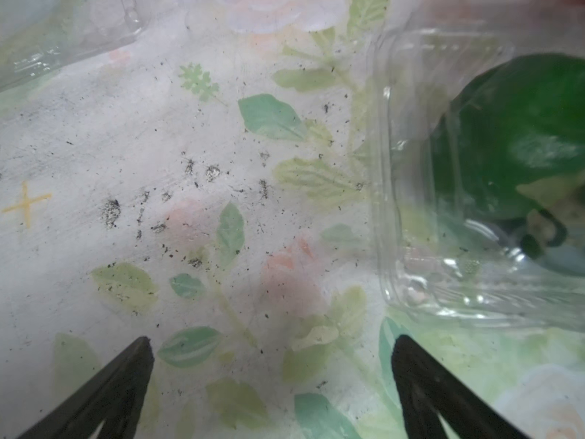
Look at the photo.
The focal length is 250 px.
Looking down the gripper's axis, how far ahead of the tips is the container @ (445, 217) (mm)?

74mm

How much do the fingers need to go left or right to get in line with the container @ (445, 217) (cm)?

Right: 10.6cm

